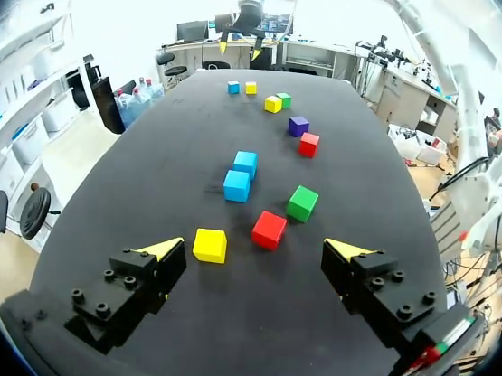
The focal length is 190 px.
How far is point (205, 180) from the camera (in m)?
0.293
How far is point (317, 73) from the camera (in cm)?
254.8
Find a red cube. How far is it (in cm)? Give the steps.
Position in the image: (269, 229)
Endpoints: (260, 246), (276, 215)
Size in the image = sqrt((276 - 260)^2 + (246 - 215)^2) = 35 px
Real size: about 4.1 cm
Depth = focal length * real size / size in the image = 190 * 4.1 / 35 = 22.3 cm
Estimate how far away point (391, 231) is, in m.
0.219
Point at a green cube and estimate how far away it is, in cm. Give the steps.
Position in the image: (303, 200)
Endpoints: (294, 218), (308, 190)
Size in the image = sqrt((308 - 294)^2 + (218 - 190)^2) = 31 px
Real size: about 4.0 cm
Depth = focal length * real size / size in the image = 190 * 4.0 / 31 = 24.5 cm
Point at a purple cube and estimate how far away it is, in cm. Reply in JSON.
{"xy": [297, 123], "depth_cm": 36.4}
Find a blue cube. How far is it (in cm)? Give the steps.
Position in the image: (237, 182)
Endpoints: (234, 201), (239, 171)
Size in the image = sqrt((239 - 234)^2 + (201 - 171)^2) = 30 px
Real size: about 4.1 cm
Depth = focal length * real size / size in the image = 190 * 4.1 / 30 = 26.0 cm
